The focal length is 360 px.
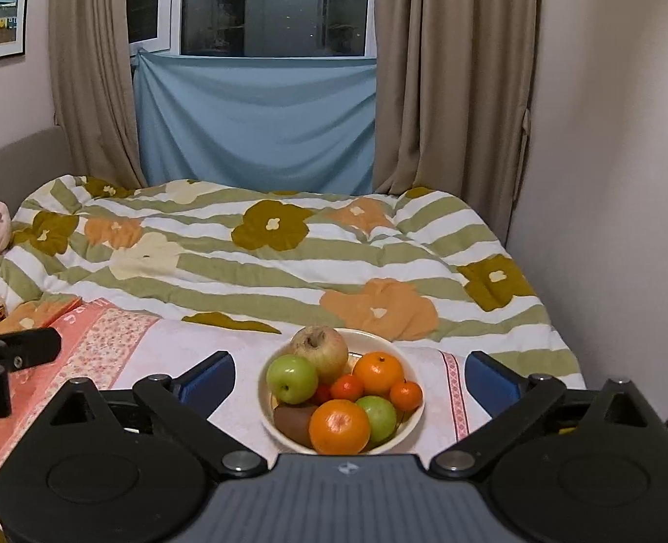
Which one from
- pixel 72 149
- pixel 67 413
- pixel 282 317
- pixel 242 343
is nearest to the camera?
pixel 67 413

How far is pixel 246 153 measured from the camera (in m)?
1.583

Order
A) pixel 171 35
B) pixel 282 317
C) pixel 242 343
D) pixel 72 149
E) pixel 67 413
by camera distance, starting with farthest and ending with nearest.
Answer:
pixel 72 149
pixel 171 35
pixel 282 317
pixel 242 343
pixel 67 413

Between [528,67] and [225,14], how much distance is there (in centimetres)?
131.3

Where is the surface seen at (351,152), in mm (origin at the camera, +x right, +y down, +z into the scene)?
(76, -533, 1574)

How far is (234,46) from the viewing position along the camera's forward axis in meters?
1.367

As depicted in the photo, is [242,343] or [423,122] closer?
[242,343]

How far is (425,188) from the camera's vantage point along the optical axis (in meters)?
1.298

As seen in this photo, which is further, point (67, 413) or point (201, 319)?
point (201, 319)

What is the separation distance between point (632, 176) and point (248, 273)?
107.4 centimetres

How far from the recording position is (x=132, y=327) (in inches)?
20.28

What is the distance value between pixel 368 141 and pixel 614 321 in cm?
121.7

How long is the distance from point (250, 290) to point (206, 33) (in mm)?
1263

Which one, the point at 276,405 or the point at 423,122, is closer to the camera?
the point at 276,405

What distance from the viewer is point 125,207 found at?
127.0 cm

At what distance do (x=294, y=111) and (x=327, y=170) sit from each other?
31.1cm

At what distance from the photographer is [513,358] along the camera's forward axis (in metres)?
0.683

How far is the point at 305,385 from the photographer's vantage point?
1.190 feet

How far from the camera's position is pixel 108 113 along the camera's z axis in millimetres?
1292

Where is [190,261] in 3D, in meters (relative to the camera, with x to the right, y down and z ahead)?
(-0.407, -0.028, 0.978)

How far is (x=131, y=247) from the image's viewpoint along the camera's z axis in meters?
1.045

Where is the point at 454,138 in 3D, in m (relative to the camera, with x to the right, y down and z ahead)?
(0.450, -0.500, 1.254)

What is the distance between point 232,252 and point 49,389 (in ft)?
2.315
